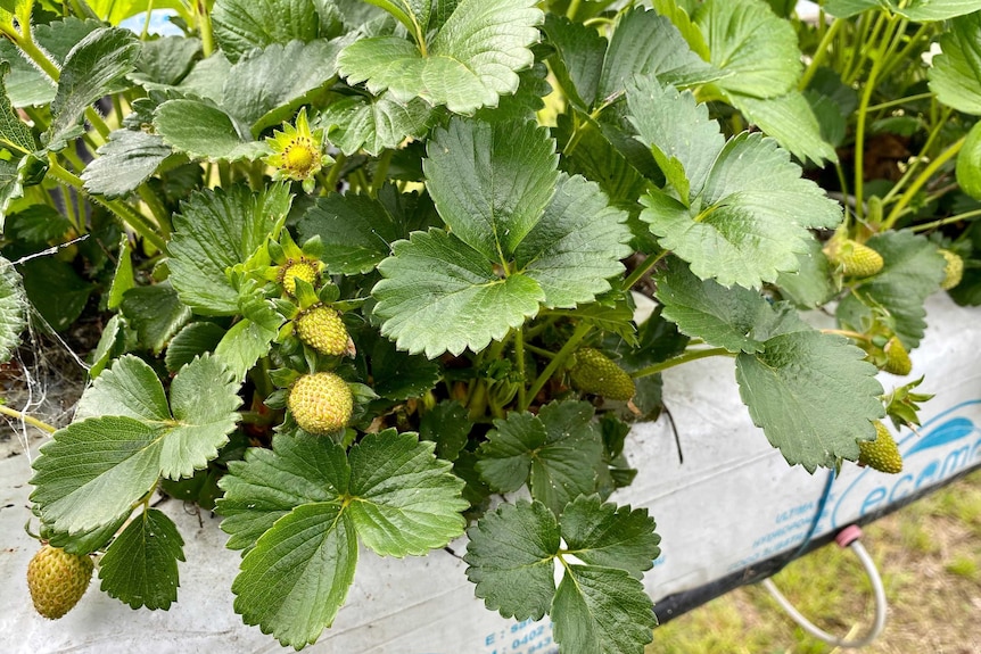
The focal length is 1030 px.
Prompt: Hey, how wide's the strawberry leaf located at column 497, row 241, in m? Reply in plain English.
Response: I'd estimate 0.093 m.

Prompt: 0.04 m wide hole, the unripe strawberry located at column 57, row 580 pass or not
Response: yes

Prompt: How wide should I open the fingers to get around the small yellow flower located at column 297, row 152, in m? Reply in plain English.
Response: Close to 0.031 m.

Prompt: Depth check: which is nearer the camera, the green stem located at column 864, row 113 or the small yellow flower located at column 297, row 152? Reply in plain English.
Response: Pretty sure it's the small yellow flower.

